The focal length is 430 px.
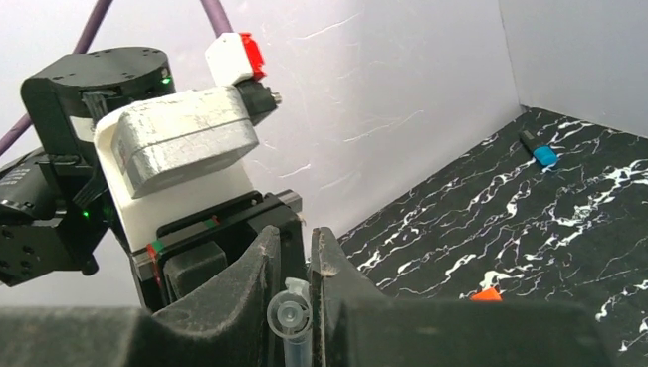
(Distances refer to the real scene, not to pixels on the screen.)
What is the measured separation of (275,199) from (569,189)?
57.2 centimetres

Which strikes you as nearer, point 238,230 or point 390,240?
point 238,230

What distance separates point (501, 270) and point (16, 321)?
60.3 cm

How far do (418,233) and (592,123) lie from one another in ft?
1.131

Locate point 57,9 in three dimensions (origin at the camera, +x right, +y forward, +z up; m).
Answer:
(-0.329, 0.523, 0.215)

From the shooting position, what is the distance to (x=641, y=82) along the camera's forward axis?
627 millimetres

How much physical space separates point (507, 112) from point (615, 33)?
0.261 metres

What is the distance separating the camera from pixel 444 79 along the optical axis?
2.613ft

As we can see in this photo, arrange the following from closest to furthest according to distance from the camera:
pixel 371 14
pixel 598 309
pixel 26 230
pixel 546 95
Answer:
pixel 26 230, pixel 598 309, pixel 371 14, pixel 546 95

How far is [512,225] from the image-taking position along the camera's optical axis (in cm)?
61.7

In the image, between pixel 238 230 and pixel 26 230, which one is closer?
pixel 238 230

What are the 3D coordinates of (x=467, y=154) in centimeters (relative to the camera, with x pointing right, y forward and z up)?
(26.0, 78.8, 5.2)

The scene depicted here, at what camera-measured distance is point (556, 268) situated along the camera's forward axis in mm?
537

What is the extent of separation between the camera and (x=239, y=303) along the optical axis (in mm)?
80

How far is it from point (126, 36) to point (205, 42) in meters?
0.102

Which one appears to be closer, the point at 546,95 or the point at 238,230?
the point at 238,230

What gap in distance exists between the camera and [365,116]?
757 millimetres

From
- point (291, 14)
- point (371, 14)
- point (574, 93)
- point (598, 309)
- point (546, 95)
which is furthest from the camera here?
point (546, 95)

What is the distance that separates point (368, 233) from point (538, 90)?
16.59 inches

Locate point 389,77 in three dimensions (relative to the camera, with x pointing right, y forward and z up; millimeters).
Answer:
(113, 747, 184)

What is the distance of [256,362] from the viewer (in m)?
0.088

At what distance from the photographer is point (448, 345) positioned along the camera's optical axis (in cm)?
3.2

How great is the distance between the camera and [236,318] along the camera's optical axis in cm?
7.0
